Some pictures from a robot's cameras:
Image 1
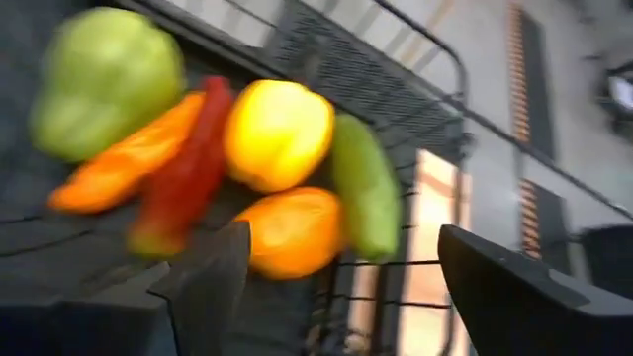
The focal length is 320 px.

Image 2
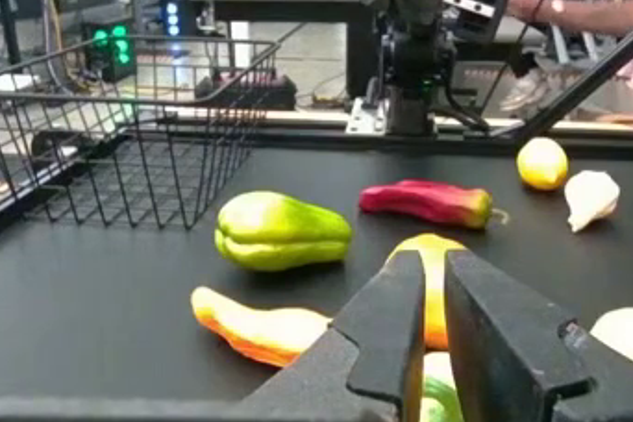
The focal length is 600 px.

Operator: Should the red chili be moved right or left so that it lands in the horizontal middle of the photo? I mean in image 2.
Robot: left
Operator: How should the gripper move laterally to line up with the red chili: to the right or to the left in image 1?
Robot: left
